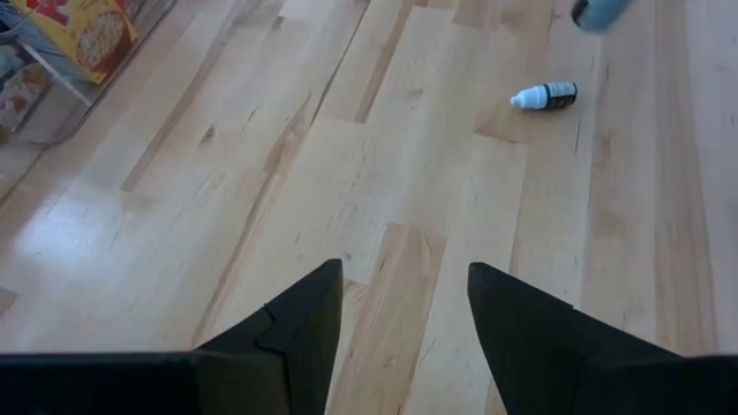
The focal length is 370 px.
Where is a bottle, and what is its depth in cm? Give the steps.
Location: (551, 96)
Edge pixels: (516, 95), (577, 95)
Size in pixels = 577 − 516 = 61 px
True size ≈ 4.6 cm
Distance = focal length × true size ÷ size in pixels = 370 × 4.6 ÷ 61 = 27.9 cm
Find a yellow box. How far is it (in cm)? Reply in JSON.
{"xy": [85, 24], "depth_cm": 32.4}
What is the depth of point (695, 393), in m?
0.04
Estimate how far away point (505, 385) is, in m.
0.08
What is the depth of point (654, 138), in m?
0.28
